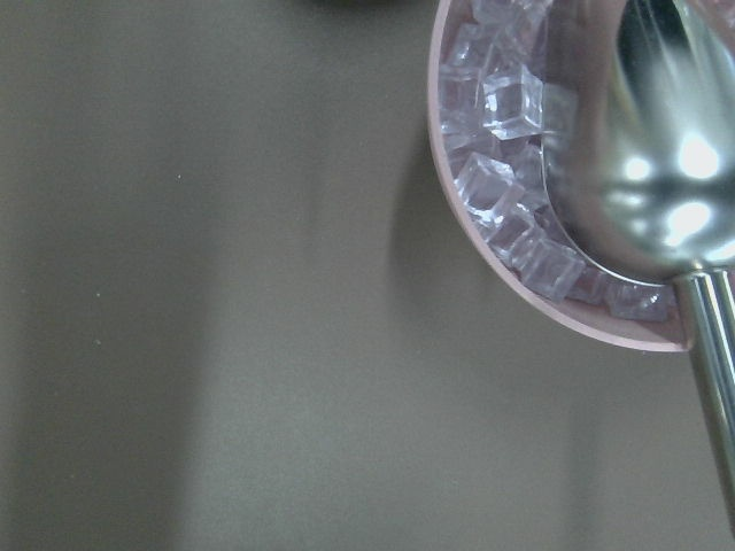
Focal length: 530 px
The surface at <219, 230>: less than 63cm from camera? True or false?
True.
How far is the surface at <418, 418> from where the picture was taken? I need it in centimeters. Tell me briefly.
Seen from the camera, the surface at <418, 418> lies at a depth of 30.5cm.
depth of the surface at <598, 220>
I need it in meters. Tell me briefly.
Along the camera's viewing axis, the surface at <598, 220> is 0.214m out.
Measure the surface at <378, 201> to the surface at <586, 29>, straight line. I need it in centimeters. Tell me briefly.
A straight line from the surface at <378, 201> to the surface at <586, 29> would be 12.8cm long.
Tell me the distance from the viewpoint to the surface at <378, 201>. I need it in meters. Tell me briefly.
The range from the camera to the surface at <378, 201> is 0.294m.
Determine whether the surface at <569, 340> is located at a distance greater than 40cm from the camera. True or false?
False.
